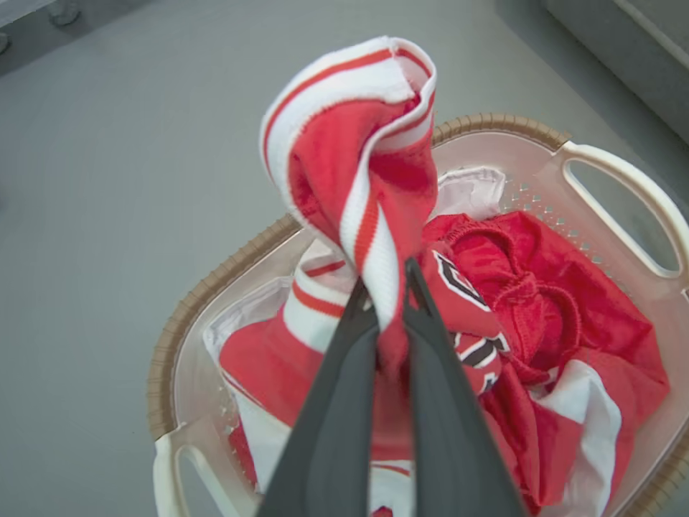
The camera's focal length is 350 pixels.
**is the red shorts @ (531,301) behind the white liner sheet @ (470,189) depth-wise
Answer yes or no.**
no

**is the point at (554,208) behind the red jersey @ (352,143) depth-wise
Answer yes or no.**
yes

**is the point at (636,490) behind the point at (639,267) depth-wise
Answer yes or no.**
no

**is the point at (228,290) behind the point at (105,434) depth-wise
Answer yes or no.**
no

